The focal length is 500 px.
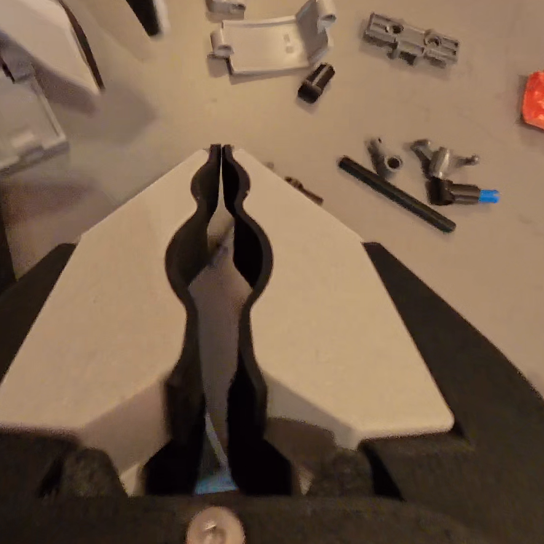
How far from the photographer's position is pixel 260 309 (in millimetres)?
83

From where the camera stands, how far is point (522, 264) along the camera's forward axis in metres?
0.191

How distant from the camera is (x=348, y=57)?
195 millimetres

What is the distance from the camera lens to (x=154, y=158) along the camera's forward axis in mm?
173

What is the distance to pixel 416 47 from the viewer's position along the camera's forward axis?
193mm

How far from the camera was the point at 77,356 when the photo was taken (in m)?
0.073
